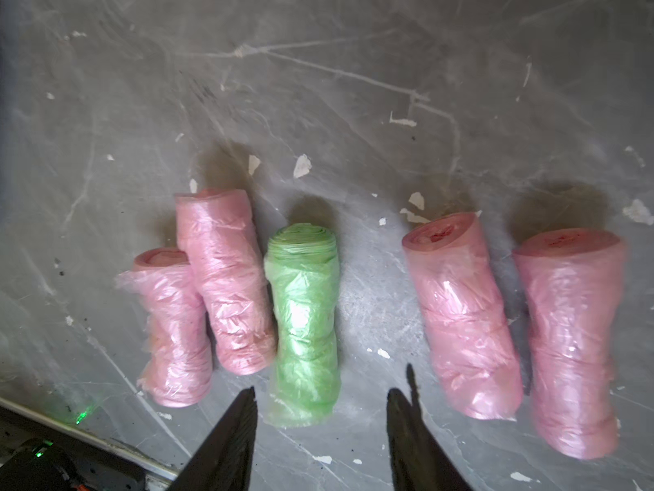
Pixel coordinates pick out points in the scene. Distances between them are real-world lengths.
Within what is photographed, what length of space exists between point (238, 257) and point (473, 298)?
121 millimetres

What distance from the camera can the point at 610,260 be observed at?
0.124 meters

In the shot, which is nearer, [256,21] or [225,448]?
[225,448]

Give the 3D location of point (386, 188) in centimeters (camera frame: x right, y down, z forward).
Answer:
(3.4, -3.0, 15.8)

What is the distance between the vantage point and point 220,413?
0.741ft

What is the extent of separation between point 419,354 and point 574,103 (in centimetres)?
14.8

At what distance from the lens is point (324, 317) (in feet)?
0.518

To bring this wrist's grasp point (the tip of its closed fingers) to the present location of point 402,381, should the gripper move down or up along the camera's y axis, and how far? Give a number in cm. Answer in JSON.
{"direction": "down", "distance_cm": 3.6}

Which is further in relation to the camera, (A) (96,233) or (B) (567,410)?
(A) (96,233)

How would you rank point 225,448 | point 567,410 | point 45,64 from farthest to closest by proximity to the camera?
point 45,64 > point 567,410 > point 225,448

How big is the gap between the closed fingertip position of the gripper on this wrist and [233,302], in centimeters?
8.2

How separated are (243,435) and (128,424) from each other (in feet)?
0.829

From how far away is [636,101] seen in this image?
132mm

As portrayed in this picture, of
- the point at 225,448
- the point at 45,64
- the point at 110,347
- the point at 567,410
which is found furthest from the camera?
the point at 110,347

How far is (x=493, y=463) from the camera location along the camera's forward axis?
7.81 inches

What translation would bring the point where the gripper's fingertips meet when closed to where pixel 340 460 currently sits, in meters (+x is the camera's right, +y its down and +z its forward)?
(0.014, 0.108, 0.124)

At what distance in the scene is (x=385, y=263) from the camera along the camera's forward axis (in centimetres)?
17.1

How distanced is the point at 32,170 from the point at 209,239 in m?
0.167

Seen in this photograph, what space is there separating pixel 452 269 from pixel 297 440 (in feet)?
0.598

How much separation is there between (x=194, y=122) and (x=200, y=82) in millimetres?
21

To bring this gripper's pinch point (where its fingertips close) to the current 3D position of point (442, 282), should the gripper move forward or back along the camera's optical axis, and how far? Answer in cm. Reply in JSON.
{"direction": "forward", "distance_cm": 3.9}

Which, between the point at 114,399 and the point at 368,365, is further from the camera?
the point at 114,399

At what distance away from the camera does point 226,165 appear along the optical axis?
0.169 m

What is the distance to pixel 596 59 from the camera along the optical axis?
13.0 centimetres

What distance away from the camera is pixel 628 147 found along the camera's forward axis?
0.137 m

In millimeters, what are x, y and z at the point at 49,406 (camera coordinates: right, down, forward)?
(-278, 150, 262)

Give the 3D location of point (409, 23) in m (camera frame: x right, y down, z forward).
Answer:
(0.040, -0.100, 0.136)
